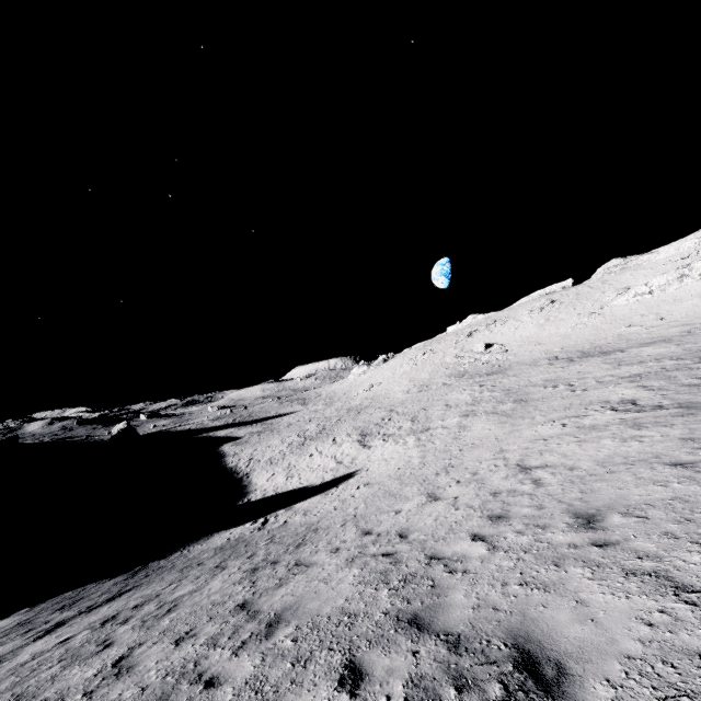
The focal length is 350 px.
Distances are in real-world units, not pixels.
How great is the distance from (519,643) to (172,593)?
387 inches

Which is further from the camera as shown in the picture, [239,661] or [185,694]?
[239,661]

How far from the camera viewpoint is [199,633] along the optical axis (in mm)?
6355

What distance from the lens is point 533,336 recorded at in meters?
50.8

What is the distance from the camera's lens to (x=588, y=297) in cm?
5316

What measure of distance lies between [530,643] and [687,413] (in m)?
11.9

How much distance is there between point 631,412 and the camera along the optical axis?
46.0ft

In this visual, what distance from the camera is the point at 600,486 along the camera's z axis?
25.8 ft

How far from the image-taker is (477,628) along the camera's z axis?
424 cm

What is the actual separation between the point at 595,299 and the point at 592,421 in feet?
149

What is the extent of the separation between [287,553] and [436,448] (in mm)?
12703

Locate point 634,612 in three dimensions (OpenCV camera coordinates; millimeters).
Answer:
(3013, 2780, 3715)

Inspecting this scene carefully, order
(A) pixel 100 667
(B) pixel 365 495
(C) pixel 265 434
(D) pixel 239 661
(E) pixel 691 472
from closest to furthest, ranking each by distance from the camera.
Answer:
1. (D) pixel 239 661
2. (A) pixel 100 667
3. (E) pixel 691 472
4. (B) pixel 365 495
5. (C) pixel 265 434

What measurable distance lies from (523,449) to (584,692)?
12284mm

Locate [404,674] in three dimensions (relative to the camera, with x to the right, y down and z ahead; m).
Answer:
(0.58, 3.48, 3.76)

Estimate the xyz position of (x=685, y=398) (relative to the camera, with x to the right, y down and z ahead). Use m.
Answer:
(12.77, 1.82, 13.38)

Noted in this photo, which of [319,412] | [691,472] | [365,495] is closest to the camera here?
[691,472]

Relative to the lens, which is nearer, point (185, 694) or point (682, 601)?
point (682, 601)

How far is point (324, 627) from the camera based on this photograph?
521cm

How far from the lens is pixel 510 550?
6.11 m

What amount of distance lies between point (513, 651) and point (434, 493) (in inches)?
364

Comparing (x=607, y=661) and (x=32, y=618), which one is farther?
(x=32, y=618)

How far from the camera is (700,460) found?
24.6ft
